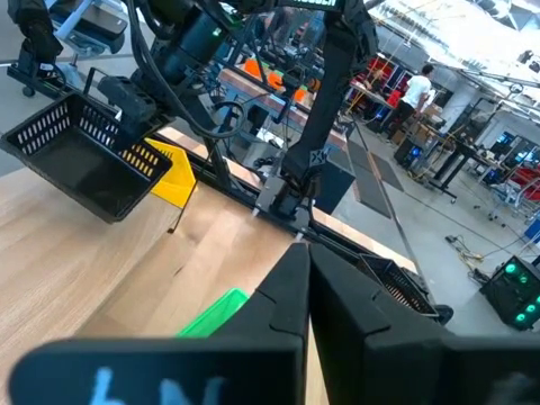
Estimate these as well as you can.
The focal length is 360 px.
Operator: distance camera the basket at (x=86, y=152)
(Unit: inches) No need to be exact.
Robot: 19in
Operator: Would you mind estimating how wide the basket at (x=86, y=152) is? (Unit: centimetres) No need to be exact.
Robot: 11cm
